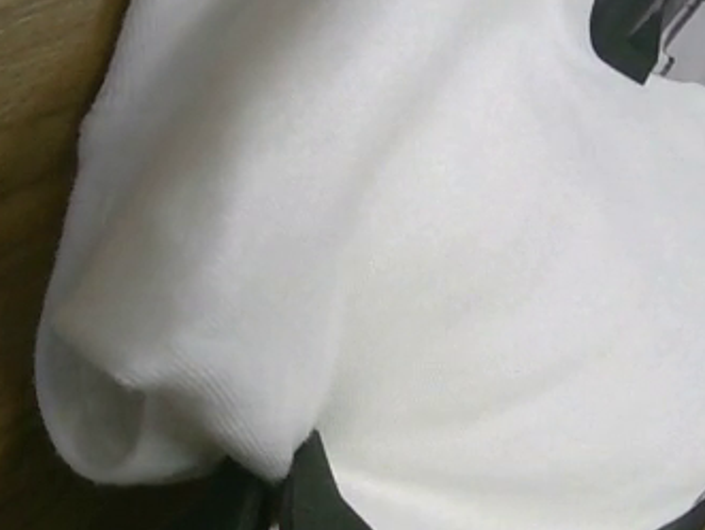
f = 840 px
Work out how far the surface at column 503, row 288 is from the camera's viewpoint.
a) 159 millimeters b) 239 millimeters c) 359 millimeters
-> a
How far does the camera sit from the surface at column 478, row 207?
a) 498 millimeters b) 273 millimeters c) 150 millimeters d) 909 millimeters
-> c
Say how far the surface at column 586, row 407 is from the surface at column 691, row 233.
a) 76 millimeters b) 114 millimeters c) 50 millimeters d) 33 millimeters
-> c
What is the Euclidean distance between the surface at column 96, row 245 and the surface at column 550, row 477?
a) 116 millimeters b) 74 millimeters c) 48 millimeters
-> a
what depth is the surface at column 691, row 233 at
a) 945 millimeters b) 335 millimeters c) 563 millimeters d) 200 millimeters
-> d
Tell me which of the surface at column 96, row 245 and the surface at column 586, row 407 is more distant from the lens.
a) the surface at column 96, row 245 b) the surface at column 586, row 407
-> b
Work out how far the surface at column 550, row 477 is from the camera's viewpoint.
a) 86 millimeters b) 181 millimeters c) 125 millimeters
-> b
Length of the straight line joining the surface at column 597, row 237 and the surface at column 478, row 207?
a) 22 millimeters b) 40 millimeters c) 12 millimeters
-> b
